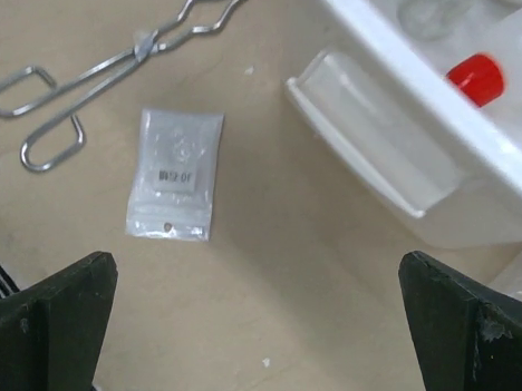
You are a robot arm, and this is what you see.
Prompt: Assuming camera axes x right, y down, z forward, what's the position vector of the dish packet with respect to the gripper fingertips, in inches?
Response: (-2.4, -1.7, 7.6)

